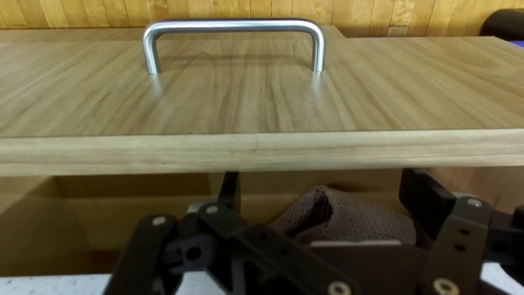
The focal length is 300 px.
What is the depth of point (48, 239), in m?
0.257
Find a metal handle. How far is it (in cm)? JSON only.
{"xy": [272, 25], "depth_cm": 16.7}
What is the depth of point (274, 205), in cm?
30.8
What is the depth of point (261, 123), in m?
0.133
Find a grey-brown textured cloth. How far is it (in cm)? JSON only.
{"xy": [328, 216], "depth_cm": 28.9}
